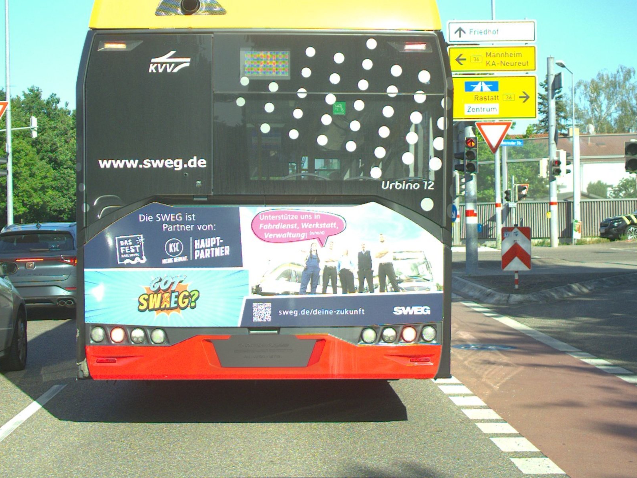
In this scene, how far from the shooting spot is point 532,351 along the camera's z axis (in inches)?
600

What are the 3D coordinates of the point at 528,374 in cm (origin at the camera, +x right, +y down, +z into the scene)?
(202, 129, 1313)

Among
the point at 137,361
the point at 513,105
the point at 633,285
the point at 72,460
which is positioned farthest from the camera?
the point at 513,105

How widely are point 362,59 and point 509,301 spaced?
14376 millimetres

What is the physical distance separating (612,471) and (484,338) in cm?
857

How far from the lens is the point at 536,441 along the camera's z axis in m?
9.29

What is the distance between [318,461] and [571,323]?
11.0 metres

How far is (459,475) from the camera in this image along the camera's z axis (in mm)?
8208

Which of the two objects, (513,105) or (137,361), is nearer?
(137,361)

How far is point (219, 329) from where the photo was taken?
904 cm

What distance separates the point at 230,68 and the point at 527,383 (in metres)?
4.84

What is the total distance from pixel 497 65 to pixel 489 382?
1920 centimetres

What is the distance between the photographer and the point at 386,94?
9090mm

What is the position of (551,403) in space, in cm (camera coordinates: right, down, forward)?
(188, 132, 1104)

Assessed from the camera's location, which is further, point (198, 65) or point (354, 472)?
point (198, 65)

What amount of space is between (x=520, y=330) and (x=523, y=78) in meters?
14.0

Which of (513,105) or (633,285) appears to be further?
(513,105)

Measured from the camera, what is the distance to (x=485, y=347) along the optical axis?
1567 centimetres

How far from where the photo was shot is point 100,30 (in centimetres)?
910

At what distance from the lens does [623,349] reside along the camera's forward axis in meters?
15.6

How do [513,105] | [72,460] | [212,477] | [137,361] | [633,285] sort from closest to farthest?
1. [212,477]
2. [72,460]
3. [137,361]
4. [633,285]
5. [513,105]

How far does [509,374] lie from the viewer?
1314 cm

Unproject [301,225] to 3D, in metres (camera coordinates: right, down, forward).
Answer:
(-0.12, -0.09, 9.44)
